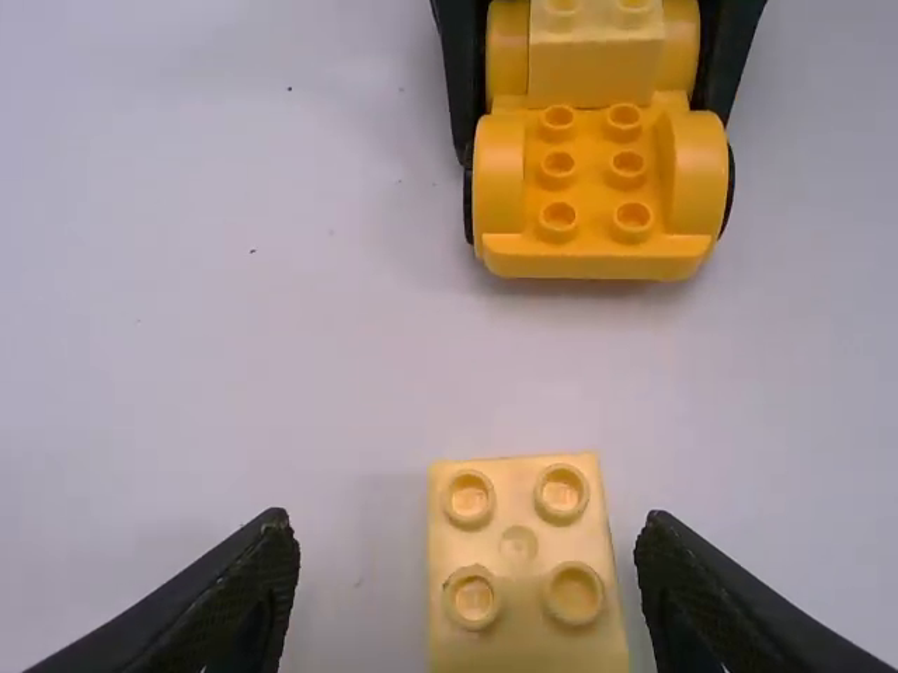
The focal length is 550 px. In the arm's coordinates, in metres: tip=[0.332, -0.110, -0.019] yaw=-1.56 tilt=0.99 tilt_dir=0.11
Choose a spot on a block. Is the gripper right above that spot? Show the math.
Block: at (522, 633)
Where the gripper would land: (463, 540)
Error right in the image ≈ 0.009 m
Error up in the image ≈ -0.014 m
Image right, in the arm's axes = (cos(yaw), sin(yaw)) = (cos(-1.56), sin(-1.56)) = (0.011, -1.000)
Image up, in the arm's axes = (-sin(yaw), cos(yaw)) = (1.000, 0.011)
Move = error right × image right + error up × image up = 0.009 × (0.011, -1.000) + (-0.014) × (1.000, 0.011) = (-0.014, -0.009) m
Target = tip + move = (0.332, -0.110) + (-0.014, -0.009) = (0.318, -0.119) m
Distance to move = √((-0.014)² + (-0.009)²) = 0.017 m
Lined up (within 0.02 m)? 0.017 < 0.02, so yes
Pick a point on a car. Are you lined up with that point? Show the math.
Car: at (592, 184)
Where the gripper would land: (463, 540)
Error right in the image ≈ 0.032 m
Error up in the image ≈ 0.079 m
Image right, in the arm's axes = (cos(yaw), sin(yaw)) = (cos(-1.56), sin(-1.56)) = (0.011, -1.000)
Image up, in the arm's axes = (-sin(yaw), cos(yaw)) = (1.000, 0.011)
Move = error right × image right + error up × image up = 0.032 × (0.011, -1.000) + 0.079 × (1.000, 0.011) = (0.079, -0.031) m
Target = tip + move = (0.332, -0.110) + (0.079, -0.031) = (0.411, -0.141) m
Distance to move = √(0.079² + (-0.031)²) = 0.085 m
Lined up (within 0.02 m)? 0.085 ≥ 0.02, so no
